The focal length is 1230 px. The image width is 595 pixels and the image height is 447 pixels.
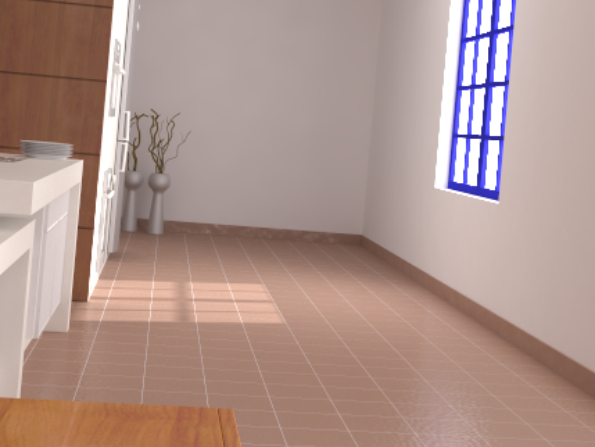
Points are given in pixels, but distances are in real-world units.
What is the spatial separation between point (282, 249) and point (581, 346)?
5.41 m

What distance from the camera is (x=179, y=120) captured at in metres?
11.4

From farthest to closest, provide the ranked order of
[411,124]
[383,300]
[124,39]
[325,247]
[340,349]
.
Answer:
1. [325,247]
2. [411,124]
3. [124,39]
4. [383,300]
5. [340,349]

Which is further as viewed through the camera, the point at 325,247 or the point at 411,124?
the point at 325,247

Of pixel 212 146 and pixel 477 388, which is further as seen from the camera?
pixel 212 146

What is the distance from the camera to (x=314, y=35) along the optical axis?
453 inches

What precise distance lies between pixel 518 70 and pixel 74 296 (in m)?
2.73

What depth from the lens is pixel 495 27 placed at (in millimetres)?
7728

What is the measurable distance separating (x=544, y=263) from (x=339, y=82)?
577cm

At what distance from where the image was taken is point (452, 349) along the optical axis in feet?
20.3

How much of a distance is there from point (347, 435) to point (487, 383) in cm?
128

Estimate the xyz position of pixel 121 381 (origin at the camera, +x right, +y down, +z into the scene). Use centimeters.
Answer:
(-68, 60, 486)

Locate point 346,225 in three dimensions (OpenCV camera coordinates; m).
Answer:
(0.46, 0.02, 11.69)

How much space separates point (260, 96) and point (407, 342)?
5.58 m

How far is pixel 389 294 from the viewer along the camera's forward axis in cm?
814

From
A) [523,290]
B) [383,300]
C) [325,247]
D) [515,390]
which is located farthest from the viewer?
[325,247]

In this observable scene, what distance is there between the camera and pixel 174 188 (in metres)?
11.5

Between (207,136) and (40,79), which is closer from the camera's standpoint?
(40,79)

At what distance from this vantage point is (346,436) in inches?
167

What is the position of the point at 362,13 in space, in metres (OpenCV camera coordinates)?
(0.62, -1.99, 11.54)

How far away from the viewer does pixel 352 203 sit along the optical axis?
1168 cm

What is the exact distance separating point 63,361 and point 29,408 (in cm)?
405

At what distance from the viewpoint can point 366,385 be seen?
5133mm
